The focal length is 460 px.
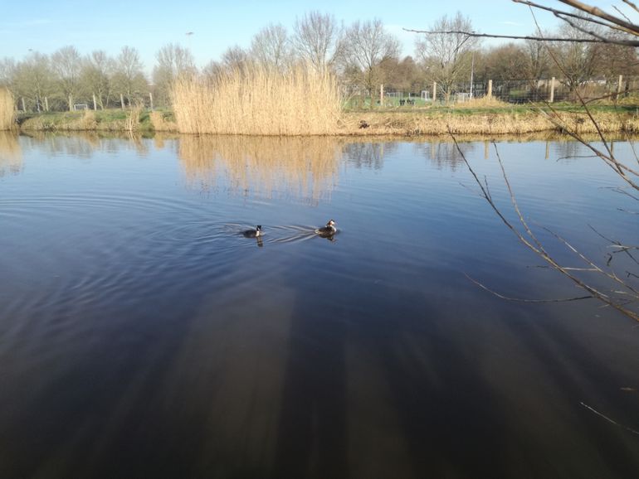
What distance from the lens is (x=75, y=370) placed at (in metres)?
4.09

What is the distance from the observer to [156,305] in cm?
529

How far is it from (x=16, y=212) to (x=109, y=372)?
6.86 metres

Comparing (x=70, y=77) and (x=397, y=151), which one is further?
(x=70, y=77)

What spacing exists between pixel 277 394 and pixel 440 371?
57.0 inches

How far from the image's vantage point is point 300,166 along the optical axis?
1430cm

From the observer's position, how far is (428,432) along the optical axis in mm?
3408

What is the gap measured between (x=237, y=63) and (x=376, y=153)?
1361cm

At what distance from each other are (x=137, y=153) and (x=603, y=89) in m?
21.2

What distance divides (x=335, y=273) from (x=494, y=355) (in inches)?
97.2

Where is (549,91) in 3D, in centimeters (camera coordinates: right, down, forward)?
(1698, -1092, 3419)

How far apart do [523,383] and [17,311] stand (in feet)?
17.0

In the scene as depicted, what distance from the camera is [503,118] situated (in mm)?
23984

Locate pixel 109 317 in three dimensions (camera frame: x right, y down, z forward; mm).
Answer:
(-2261, 843, 4984)

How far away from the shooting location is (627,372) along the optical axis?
402cm

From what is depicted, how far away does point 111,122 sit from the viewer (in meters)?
32.6

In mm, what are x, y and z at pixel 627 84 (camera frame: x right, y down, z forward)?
(19932, -10060, 29984)

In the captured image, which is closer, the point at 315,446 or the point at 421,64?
the point at 315,446

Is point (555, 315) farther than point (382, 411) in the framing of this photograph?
Yes

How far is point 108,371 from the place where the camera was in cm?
408

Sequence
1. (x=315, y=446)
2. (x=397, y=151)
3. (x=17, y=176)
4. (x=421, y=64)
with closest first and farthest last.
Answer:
(x=315, y=446) < (x=17, y=176) < (x=397, y=151) < (x=421, y=64)

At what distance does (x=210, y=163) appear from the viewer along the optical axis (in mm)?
15281

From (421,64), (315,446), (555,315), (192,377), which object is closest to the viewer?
(315,446)
